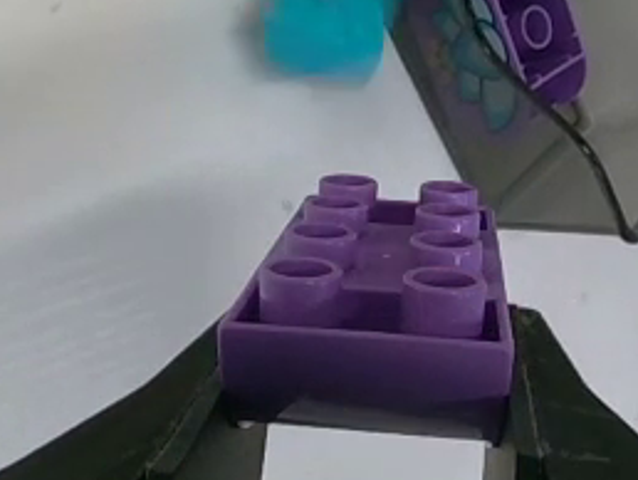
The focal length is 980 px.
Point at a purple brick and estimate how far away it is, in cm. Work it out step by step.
Position in the image: (396, 320)
Endpoints: (249, 284), (506, 315)
Apparent span = √((506 - 249)² + (315 - 284)²) = 259 px
Physical span ≈ 3.2 cm
Distance = focal length · physical span / apparent span = 980 · 3.2 / 259 = 12.1 cm
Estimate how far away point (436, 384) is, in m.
0.11
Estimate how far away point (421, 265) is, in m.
0.13
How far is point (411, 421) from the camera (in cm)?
11.1
